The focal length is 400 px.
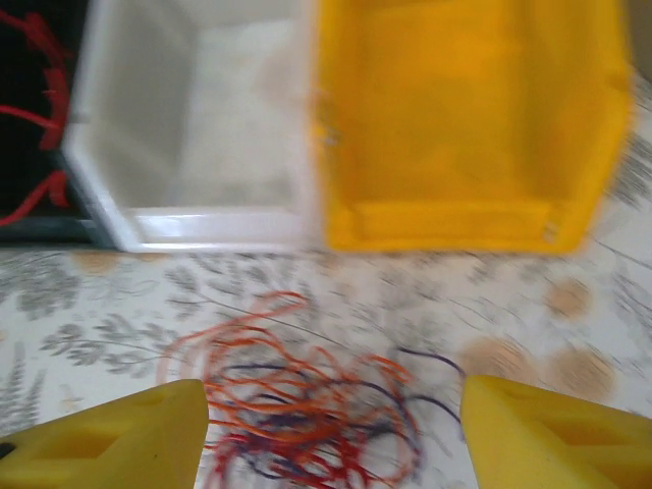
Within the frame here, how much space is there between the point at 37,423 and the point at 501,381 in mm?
290

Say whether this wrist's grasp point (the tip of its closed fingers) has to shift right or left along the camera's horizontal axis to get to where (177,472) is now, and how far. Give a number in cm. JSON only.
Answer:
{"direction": "left", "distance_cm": 3.1}

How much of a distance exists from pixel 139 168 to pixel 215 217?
61mm

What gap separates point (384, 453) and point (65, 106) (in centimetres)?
24.3

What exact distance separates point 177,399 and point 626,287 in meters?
0.220

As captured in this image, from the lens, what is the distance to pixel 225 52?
0.913 ft

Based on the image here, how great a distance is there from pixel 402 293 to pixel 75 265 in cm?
22.0

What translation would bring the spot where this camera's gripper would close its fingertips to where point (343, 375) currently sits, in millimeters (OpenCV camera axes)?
(7, 37, 127)

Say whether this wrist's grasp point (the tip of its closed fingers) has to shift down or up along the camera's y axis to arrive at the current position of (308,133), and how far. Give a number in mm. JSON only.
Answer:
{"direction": "up", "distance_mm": 82}

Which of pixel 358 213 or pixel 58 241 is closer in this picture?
pixel 358 213

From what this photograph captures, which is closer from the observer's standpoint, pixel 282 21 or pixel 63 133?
pixel 63 133

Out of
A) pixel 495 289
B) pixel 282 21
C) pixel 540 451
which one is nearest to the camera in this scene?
pixel 540 451

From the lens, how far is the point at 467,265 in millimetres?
219

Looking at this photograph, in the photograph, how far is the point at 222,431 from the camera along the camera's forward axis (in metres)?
0.225

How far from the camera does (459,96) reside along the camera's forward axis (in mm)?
237

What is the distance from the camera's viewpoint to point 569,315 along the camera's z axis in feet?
0.669

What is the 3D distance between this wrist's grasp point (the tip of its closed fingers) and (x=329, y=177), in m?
0.106

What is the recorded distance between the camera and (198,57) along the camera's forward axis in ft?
0.926

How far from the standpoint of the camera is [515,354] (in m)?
0.205

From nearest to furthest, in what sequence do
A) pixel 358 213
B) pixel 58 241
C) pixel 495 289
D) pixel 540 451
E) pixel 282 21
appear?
pixel 540 451, pixel 358 213, pixel 495 289, pixel 58 241, pixel 282 21

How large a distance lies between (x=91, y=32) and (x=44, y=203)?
10.0 cm

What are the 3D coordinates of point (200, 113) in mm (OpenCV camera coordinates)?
(-88, -90, 272)

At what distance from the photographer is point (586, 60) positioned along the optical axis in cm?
16.0

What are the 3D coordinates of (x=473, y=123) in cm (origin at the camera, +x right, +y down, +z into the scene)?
(8.5, -7.1, 23.2)

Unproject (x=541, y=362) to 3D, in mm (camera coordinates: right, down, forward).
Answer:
(109, 60, 202)

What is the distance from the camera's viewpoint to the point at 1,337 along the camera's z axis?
26.9cm

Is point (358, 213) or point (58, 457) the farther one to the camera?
point (358, 213)
